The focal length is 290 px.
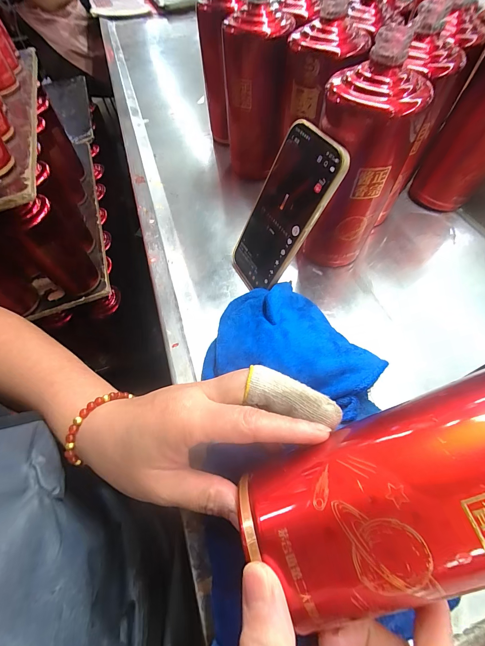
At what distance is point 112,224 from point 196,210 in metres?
0.798

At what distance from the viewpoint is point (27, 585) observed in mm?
137

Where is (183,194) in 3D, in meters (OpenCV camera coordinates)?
(-0.090, -0.196, 0.441)

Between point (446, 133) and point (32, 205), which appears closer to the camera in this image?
point (446, 133)

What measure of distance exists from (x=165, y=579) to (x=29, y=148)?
0.576m

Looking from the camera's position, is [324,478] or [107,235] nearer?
[324,478]

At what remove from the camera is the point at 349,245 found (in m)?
0.320

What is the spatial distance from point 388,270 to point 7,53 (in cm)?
79.6

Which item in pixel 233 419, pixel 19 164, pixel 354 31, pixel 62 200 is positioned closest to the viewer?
pixel 233 419

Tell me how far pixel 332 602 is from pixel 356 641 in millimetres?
25

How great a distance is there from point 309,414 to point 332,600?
0.084m

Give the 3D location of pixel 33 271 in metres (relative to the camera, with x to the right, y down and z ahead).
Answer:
(-0.426, -0.104, 0.588)

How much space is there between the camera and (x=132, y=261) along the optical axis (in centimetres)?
110.4

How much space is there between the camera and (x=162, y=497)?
17.1cm

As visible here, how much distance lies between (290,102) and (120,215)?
0.900 m

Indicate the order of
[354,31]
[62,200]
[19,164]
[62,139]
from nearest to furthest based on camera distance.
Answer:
1. [354,31]
2. [19,164]
3. [62,200]
4. [62,139]

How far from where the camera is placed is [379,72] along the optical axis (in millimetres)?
213

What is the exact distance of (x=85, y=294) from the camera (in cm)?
56.0

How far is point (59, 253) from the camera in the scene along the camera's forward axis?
1.550 ft

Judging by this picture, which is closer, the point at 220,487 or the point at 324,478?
the point at 324,478

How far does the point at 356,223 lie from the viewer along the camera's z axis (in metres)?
0.292

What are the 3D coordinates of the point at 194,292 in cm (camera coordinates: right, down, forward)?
(-5.7, -3.6, 34.3)

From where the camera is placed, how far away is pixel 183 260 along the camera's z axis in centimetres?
37.4
